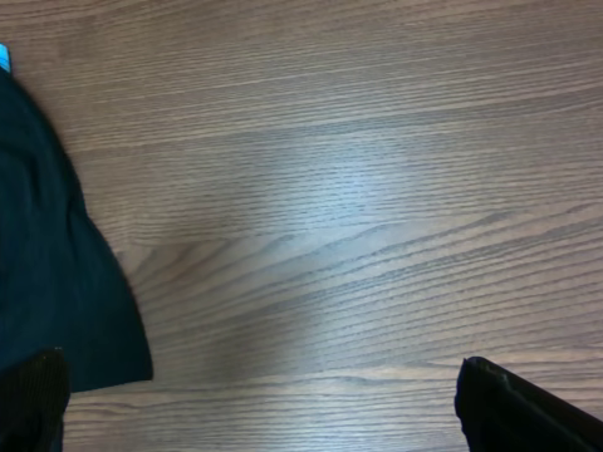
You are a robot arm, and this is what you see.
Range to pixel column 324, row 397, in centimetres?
approx. 34.8 centimetres
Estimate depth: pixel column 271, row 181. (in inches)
approx. 13.8 inches
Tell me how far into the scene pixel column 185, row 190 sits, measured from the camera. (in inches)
approx. 13.6 inches
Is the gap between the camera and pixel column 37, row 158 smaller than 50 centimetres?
yes
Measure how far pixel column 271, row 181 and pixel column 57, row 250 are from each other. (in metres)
approx. 0.189 metres
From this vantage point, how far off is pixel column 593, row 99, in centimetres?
approx. 37.3 centimetres
